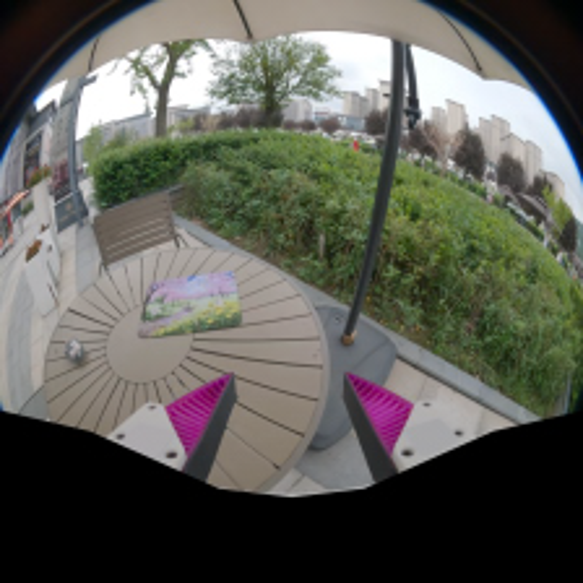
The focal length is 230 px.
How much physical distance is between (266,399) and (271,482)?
0.16 meters

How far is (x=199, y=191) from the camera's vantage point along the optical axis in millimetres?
2517

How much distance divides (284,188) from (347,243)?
0.85 m

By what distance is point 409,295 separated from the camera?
4.789 ft

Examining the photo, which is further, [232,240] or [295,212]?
[232,240]

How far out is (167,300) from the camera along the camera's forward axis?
1.807 ft

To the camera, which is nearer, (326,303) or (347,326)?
(347,326)

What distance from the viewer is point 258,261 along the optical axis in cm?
72.4

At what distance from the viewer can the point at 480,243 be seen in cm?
108.2

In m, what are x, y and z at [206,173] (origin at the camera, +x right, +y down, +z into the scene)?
(-1.007, -1.394, 2.310)

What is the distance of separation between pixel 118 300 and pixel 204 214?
2.35 metres

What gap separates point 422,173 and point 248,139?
10.486 feet

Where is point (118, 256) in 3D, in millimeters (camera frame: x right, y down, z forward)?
(-974, -192, 989)

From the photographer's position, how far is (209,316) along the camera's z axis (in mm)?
524

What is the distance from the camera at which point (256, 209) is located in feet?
7.51

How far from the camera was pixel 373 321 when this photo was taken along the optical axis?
162.3 cm

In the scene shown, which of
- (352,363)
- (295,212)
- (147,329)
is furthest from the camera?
(295,212)

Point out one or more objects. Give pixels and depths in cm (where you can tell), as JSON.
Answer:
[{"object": "green hedge", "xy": [339, 209], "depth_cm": 175.0}, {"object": "dark parasol pole", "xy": [386, 178], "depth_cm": 66.9}, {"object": "mouse", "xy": [71, 350]}, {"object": "canopy", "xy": [274, 22]}, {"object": "wooden bench", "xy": [136, 225], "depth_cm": 101.8}, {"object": "round slatted wooden table", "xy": [248, 365], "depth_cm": 43.2}]
